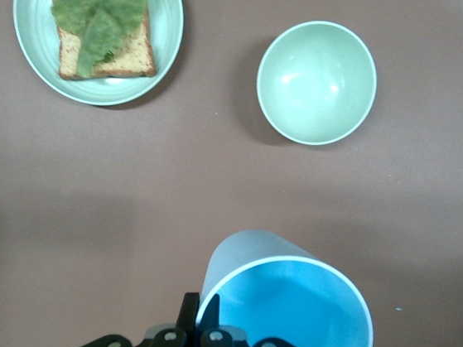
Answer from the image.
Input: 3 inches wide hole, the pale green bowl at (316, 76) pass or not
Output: No
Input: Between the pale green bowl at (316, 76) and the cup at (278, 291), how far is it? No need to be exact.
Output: ~30 centimeters
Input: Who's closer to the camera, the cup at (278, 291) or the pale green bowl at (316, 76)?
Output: The cup
